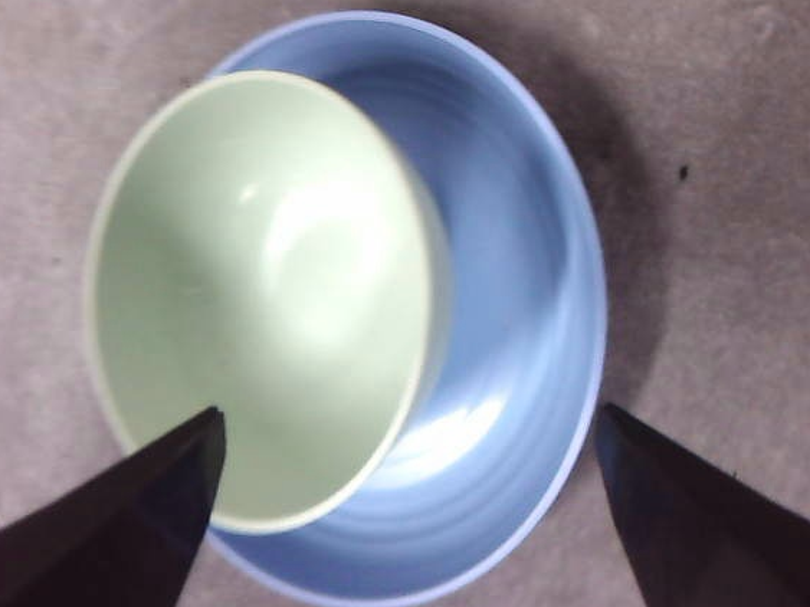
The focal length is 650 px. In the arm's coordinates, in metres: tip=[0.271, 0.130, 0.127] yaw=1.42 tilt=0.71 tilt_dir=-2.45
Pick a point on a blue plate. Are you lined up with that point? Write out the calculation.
Blue plate: pixel (481, 463)
Spot straight below the gripper: (558, 391)
Error right in the picture: about -0.029 m
Error up in the picture: about -0.027 m
Picture right, in the arm's axes = (cos(yaw), sin(yaw)) = (cos(1.42), sin(1.42)) = (0.150, 0.989)
Picture up, in the arm's axes = (-sin(yaw), cos(yaw)) = (-0.989, 0.150)
Move = error right * picture right + error up * picture up = -0.029 * (0.150, 0.989) + (-0.027) * (-0.989, 0.150) = (0.022, -0.033) m
Goal = tip + move = (0.271, 0.130) + (0.022, -0.033) = (0.293, 0.097) m
Length of the move = sqrt(0.022^2 + (-0.033)^2) = 0.040 m
Lined up (within 0.02 m)? 0.040 >= 0.02, so no
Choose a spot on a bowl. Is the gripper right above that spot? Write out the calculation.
Bowl: pixel (268, 259)
Spot straight below the gripper: (558, 391)
Error right in the picture: about -0.120 m
Error up in the picture: about 0.043 m
Picture right, in the arm's axes = (cos(yaw), sin(yaw)) = (cos(1.42), sin(1.42)) = (0.150, 0.989)
Picture up, in the arm's axes = (-sin(yaw), cos(yaw)) = (-0.989, 0.150)
Move = error right * picture right + error up * picture up = -0.120 * (0.150, 0.989) + 0.043 * (-0.989, 0.150) = (-0.061, -0.112) m
Goal = tip + move = (0.271, 0.130) + (-0.061, -0.112) = (0.210, 0.018) m
Length of the move = sqrt((-0.061)^2 + (-0.112)^2) = 0.128 m
Lined up (within 0.02 m)? 0.128 >= 0.02, so no
